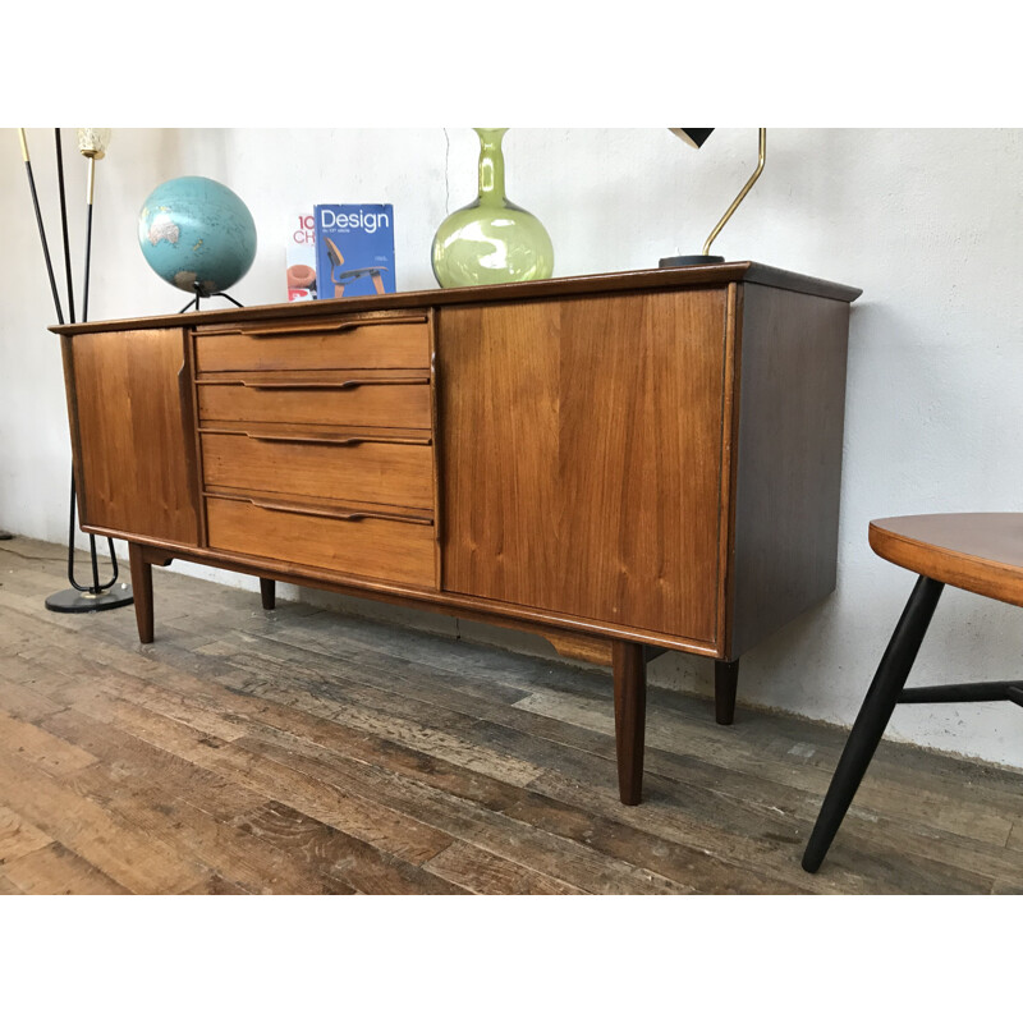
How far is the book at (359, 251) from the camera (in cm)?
184.4
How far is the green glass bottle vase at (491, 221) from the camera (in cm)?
152.8
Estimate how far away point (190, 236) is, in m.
1.970
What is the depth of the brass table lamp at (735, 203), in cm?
136.1
